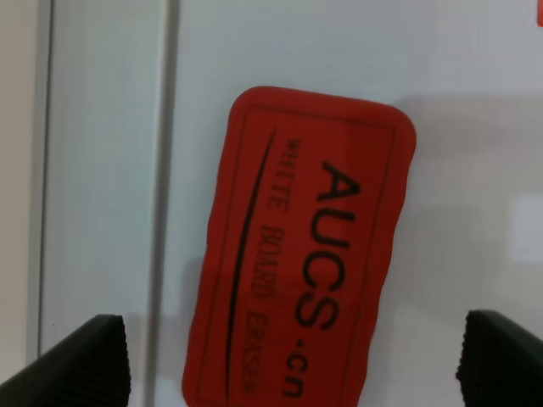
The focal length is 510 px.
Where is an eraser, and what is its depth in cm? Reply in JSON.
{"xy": [301, 255], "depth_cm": 14.5}
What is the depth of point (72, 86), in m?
0.168
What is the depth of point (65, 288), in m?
0.172
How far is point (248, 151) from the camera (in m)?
0.145
